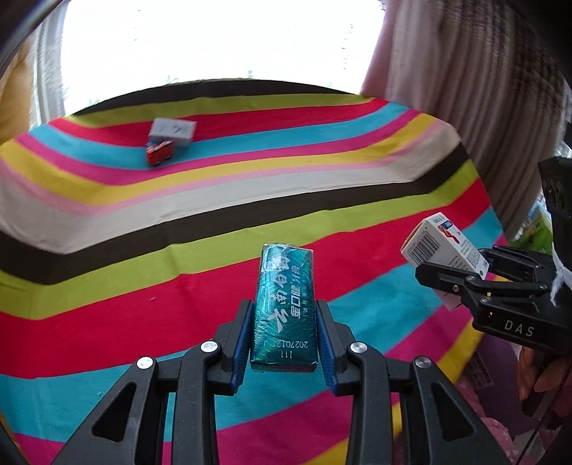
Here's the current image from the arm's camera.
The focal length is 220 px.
(1) Range to the grey box @ [172, 131]?
Solution: 35.1 cm.
(2) quick check: the small red toy car @ [160, 153] or the striped tablecloth @ [143, 250] closer to cam?
Solution: The striped tablecloth.
(3) I want to know how far the teal foil-wrapped pack @ [285, 308] is from the camera.
Solution: 10.6 cm.
(4) depth of the spot at [141, 351]
Solution: 15.3 cm.
(5) what depth is the spot at [168, 191] at
Solution: 30.7 cm.
